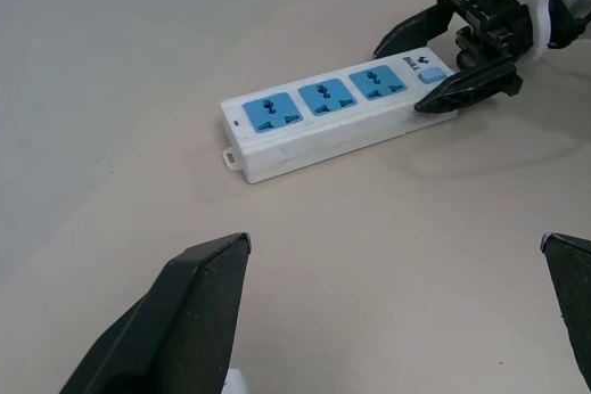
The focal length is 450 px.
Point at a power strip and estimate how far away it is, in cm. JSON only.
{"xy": [284, 129], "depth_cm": 30.1}
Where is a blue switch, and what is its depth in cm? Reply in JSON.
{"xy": [431, 75], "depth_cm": 33.8}
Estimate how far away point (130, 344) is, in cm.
6.2
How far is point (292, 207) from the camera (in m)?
0.298
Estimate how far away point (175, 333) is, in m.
0.064
